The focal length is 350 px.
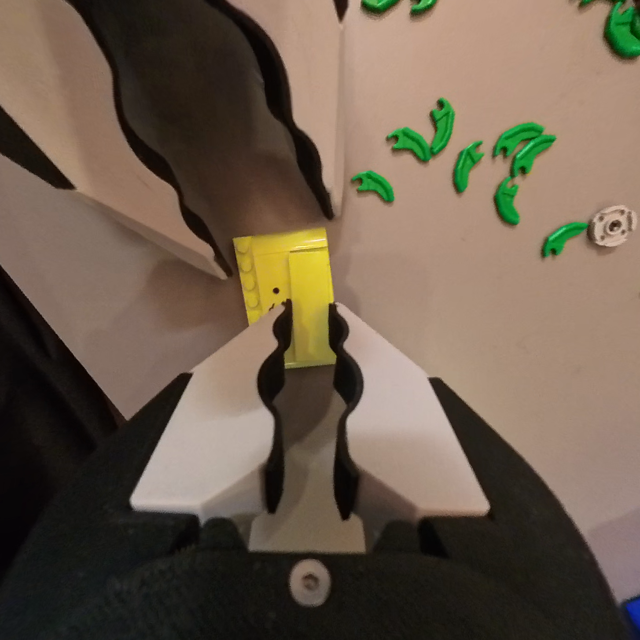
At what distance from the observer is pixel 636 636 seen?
20.4 cm

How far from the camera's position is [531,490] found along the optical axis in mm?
66

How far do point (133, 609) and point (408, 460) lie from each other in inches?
2.01

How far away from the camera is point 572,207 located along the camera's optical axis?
0.506ft

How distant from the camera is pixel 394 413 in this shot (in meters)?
0.08

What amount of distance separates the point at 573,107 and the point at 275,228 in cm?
12.6

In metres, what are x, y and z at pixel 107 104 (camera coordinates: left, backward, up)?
(0.050, -0.084, 0.050)

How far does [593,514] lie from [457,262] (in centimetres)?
16.7

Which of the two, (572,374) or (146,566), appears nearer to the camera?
(146,566)

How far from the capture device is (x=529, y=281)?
163mm

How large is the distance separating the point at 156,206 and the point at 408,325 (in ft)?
0.38

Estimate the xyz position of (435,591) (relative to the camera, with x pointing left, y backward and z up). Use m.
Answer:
(-0.016, -0.047, -0.038)

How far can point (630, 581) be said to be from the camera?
0.687ft

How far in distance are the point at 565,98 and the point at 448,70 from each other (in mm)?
47

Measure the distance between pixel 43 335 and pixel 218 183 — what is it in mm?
120

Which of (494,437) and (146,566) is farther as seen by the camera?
(494,437)

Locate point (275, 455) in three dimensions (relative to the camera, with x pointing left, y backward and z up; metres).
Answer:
(0.009, -0.071, -0.028)

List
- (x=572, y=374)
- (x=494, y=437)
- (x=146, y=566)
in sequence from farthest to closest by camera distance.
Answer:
(x=572, y=374) > (x=494, y=437) > (x=146, y=566)

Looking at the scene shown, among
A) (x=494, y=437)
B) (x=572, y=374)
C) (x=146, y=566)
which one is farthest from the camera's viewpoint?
(x=572, y=374)

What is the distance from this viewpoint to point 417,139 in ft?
0.48

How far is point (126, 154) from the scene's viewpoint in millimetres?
93

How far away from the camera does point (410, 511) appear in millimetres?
62
